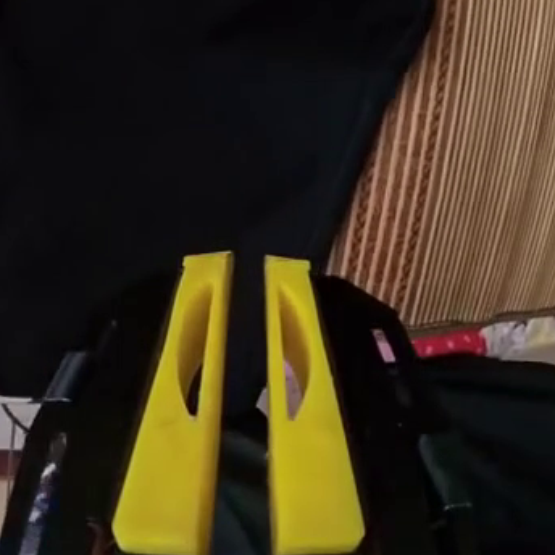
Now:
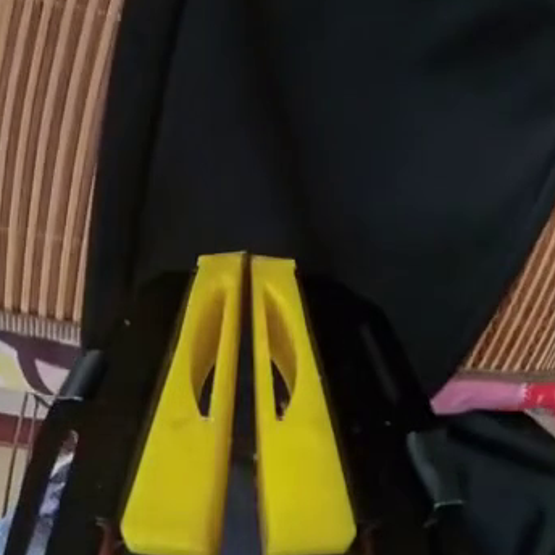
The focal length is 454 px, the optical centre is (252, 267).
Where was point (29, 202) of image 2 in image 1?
out of view
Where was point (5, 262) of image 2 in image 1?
out of view
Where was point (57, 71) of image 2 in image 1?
out of view
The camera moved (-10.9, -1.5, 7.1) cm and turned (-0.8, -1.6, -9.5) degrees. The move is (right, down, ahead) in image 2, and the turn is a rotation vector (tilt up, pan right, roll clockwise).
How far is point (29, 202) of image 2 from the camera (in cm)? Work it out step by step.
In image 1: out of view, so can't triangulate
Depth ≈ 22.7 cm
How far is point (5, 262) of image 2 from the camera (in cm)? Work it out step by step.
In image 1: out of view, so can't triangulate
Depth ≈ 23.6 cm
